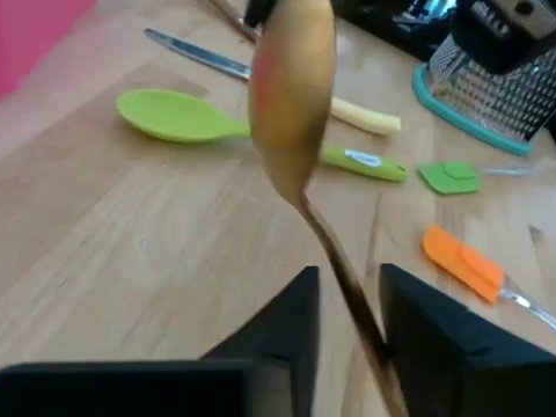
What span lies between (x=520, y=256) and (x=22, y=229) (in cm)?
31.4

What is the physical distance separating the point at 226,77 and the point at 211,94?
3.1 cm

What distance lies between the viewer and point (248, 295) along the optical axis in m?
0.179

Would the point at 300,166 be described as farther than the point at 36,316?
No

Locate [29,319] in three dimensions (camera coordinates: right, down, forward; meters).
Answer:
(-0.091, 0.041, 0.146)

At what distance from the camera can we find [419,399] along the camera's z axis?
7.4cm

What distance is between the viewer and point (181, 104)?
0.237m

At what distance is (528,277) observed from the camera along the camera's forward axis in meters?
0.259

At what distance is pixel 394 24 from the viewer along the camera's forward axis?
47.3cm

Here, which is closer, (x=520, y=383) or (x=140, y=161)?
(x=520, y=383)

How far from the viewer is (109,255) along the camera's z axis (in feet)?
0.563

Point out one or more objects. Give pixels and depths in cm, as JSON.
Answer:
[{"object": "yellow-handled knife", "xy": [360, 114], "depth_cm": 30.9}, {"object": "green spoon", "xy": [180, 116], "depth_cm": 23.0}]

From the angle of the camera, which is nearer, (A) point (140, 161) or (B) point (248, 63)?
(A) point (140, 161)

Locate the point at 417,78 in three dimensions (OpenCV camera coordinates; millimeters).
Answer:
(159, -148, 413)

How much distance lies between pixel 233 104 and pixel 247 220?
10.7 centimetres

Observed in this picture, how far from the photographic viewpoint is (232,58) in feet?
1.048

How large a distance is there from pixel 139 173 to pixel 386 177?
0.548 ft

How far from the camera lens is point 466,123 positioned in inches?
14.94
